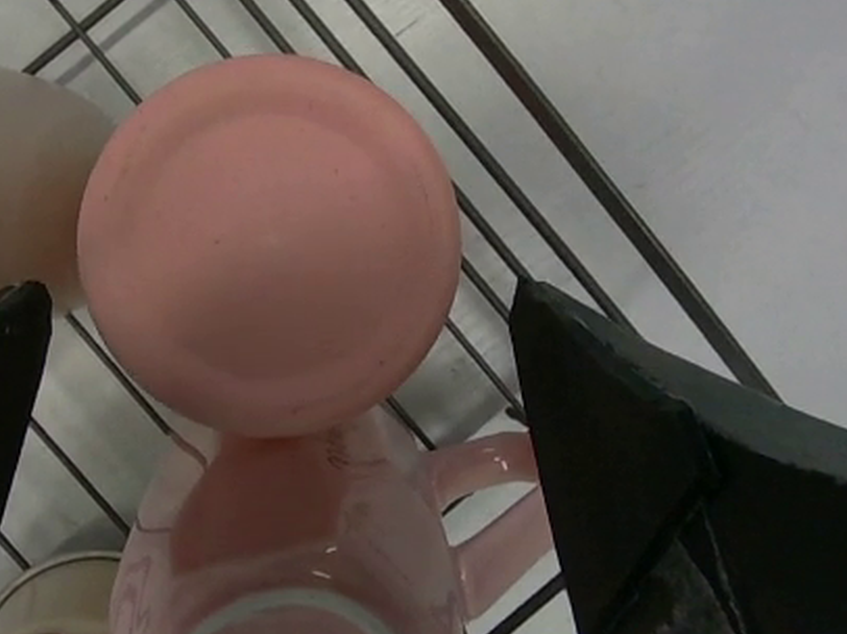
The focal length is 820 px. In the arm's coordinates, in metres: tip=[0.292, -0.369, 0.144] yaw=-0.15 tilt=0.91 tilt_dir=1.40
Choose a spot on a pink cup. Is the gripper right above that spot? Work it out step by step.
Pink cup: at (270, 245)
Where the gripper would land: (272, 342)
Gap right in the image ≈ -0.001 m
Gap up in the image ≈ 0.017 m
Image right, in the arm's axes = (cos(yaw), sin(yaw)) = (cos(-0.15), sin(-0.15)) = (0.989, -0.149)
Image up, in the arm's axes = (-sin(yaw), cos(yaw)) = (0.149, 0.989)
Move = gap right · image right + gap up · image up = -0.001 · (0.989, -0.149) + 0.017 · (0.149, 0.989) = (0.002, 0.017) m
Goal = tip + move = (0.292, -0.369) + (0.002, 0.017) = (0.294, -0.352) m
Length of the move = √(0.002² + 0.017²) = 0.017 m
Lined up (within 0.02 m)? 0.017 < 0.02, so yes
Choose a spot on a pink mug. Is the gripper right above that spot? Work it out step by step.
Pink mug: at (297, 555)
Where the gripper would land: (272, 342)
Gap right in the image ≈ 0.005 m
Gap up in the image ≈ -0.039 m
Image right, in the arm's axes = (cos(yaw), sin(yaw)) = (cos(-0.15), sin(-0.15)) = (0.989, -0.149)
Image up, in the arm's axes = (-sin(yaw), cos(yaw)) = (0.149, 0.989)
Move = gap right · image right + gap up · image up = 0.005 · (0.989, -0.149) + (-0.039) · (0.149, 0.989) = (-0.001, -0.039) m
Goal = tip + move = (0.292, -0.369) + (-0.001, -0.039) = (0.291, -0.408) m
Length of the move = √((-0.001)² + (-0.039)²) = 0.039 m
Lined up (within 0.02 m)? 0.039 ≥ 0.02, so no
